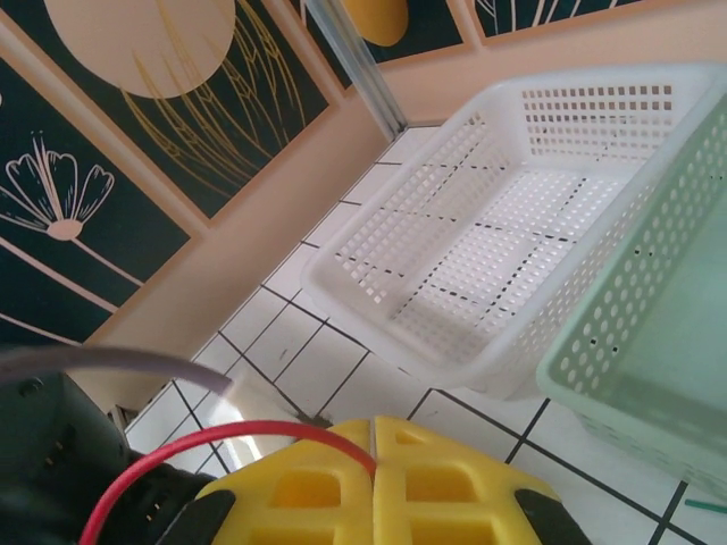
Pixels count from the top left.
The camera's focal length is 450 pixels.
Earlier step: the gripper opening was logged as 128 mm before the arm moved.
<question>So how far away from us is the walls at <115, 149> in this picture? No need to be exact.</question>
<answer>65 cm.</answer>
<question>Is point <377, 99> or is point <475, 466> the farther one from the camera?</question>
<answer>Point <377, 99>.</answer>
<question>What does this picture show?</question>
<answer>A gripper with yellow fingers is held over a white tiled surface with two plastic baskets on it, next to walls covered in a botanical pattern.</answer>
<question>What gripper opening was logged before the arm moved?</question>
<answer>The logged gripper opening was 128 mm.</answer>
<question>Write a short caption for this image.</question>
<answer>Yellow gripper fingers above white tiles beside a pair of perforated plastic baskets.</answer>
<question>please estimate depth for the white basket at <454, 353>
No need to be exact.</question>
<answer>43 cm.</answer>
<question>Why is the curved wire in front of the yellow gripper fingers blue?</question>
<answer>The curved wire there is red, not blue.</answer>
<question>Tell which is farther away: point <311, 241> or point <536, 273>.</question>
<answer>Point <311, 241>.</answer>
